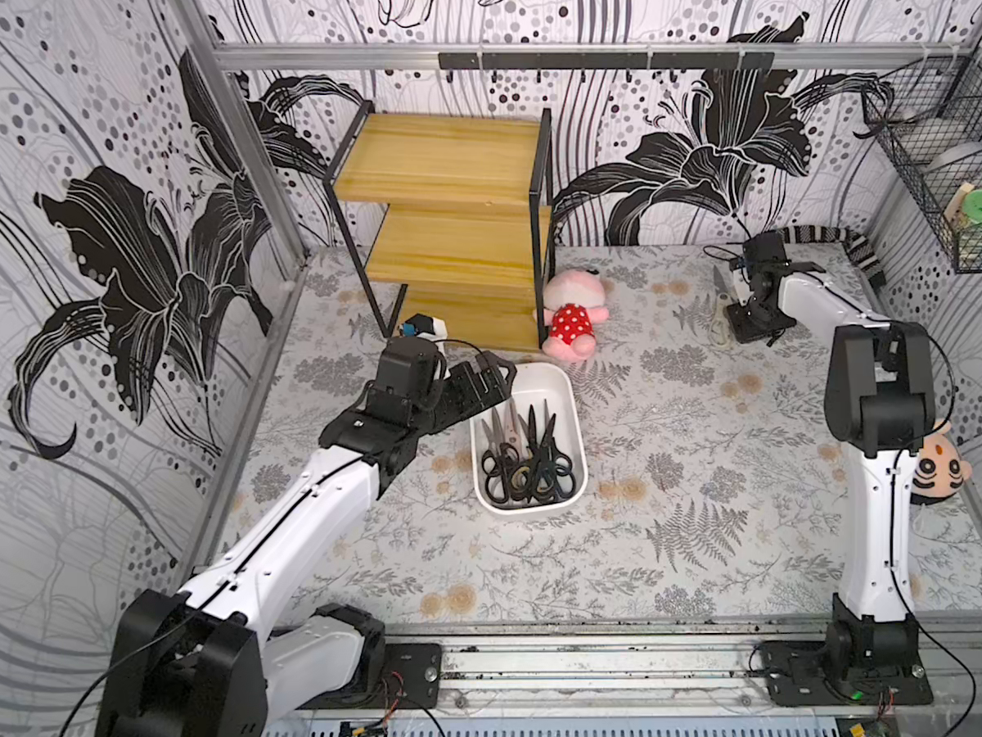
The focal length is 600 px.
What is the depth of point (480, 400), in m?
0.730
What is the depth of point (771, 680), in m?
0.743
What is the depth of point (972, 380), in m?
0.968
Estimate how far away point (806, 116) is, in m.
1.057
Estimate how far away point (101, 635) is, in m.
0.754
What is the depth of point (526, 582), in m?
0.830
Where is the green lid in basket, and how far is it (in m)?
(979, 206), 0.809 m
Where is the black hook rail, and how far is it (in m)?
(446, 60), 0.927 m
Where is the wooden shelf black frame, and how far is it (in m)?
(468, 200), 0.810 m
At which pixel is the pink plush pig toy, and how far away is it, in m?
(574, 299), 1.072 m
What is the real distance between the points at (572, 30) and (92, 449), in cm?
87.0
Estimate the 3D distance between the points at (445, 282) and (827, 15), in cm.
71.5
